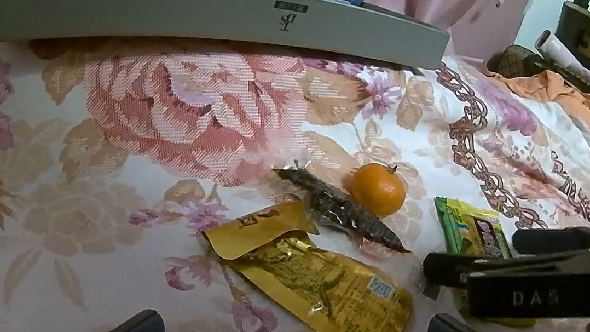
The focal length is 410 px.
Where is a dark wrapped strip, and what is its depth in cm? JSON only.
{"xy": [342, 208], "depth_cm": 24.1}
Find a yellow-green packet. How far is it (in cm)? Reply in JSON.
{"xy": [475, 227], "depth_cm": 27.5}
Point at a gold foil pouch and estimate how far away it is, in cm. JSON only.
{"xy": [319, 279], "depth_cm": 19.8}
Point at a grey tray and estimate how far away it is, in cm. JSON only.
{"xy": [203, 11], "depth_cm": 20.8}
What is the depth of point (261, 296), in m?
0.190
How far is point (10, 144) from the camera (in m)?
0.192
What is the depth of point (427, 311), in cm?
21.2
